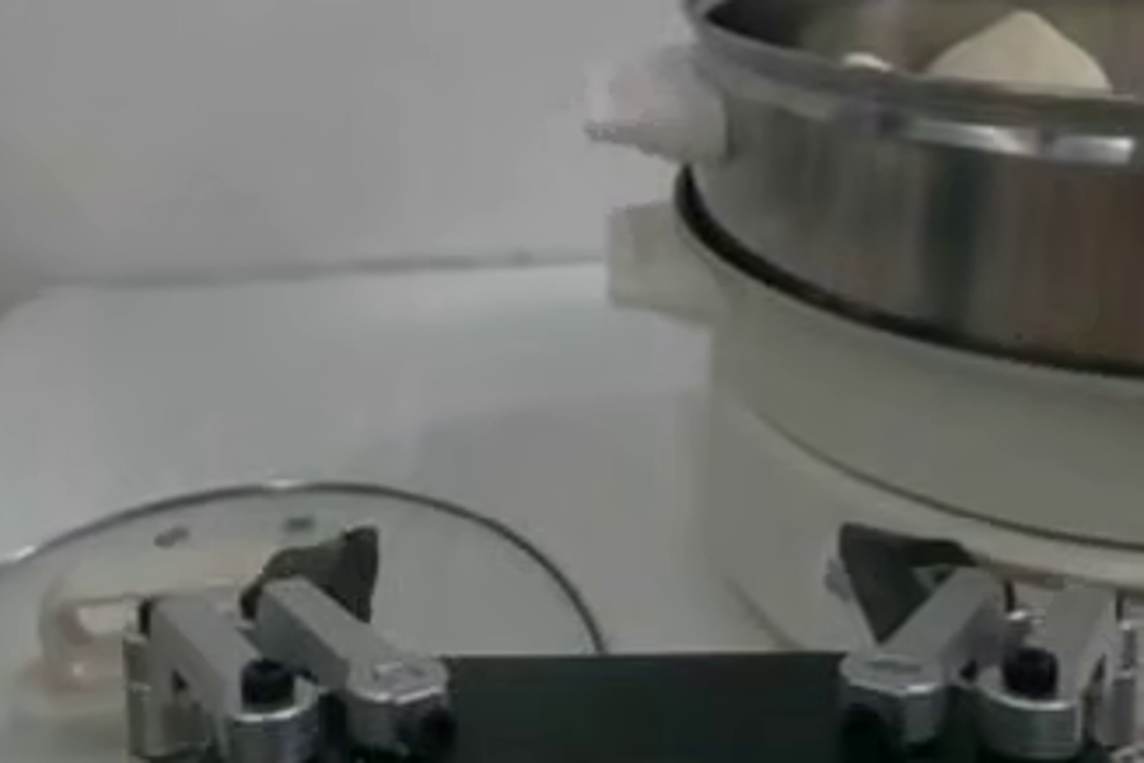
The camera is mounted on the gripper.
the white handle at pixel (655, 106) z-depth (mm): 376
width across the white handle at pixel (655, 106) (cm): 4.5
